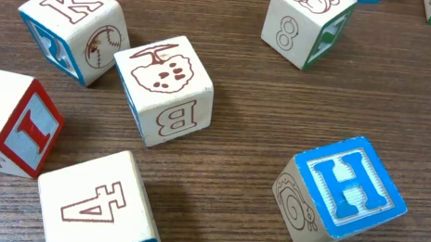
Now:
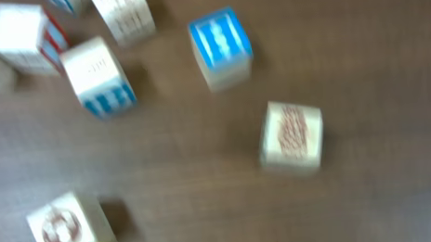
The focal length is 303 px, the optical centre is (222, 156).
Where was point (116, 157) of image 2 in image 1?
out of view
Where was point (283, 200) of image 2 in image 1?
out of view
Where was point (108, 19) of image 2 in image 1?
[144, 109]
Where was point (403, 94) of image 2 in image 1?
out of view
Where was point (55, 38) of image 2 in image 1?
[40, 122]
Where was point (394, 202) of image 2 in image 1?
out of view
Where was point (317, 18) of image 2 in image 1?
out of view
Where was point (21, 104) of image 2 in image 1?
out of view
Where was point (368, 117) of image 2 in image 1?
out of view
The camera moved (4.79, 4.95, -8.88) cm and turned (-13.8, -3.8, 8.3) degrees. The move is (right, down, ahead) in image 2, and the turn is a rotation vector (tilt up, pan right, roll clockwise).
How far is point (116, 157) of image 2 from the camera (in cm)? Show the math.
Same point in image 1: out of view, so can't triangulate
Depth by eye ≈ 19.9 cm
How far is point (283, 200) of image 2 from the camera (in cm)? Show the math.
Same point in image 1: out of view, so can't triangulate
Depth by eye ≈ 19.0 cm
